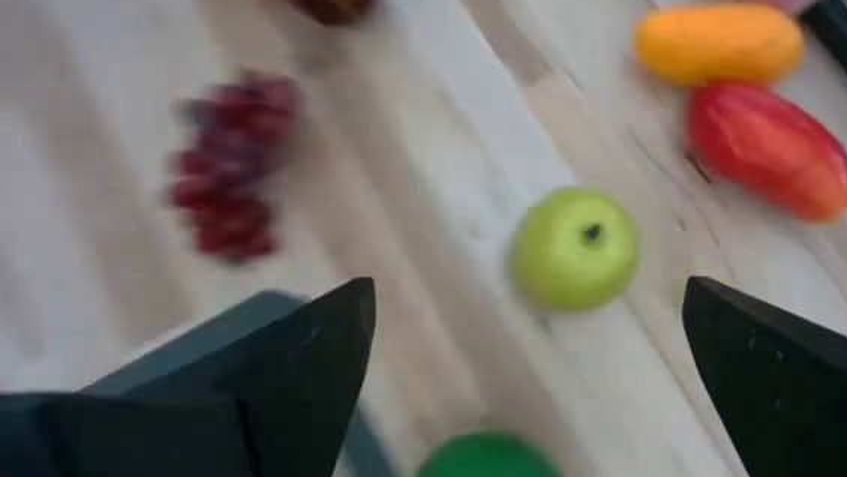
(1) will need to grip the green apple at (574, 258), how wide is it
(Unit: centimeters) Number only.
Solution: 7.2
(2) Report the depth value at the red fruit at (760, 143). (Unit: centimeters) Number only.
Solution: 29.9
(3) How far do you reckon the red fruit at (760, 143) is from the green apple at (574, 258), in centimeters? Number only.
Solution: 14.4
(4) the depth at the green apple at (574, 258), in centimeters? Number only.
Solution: 26.5
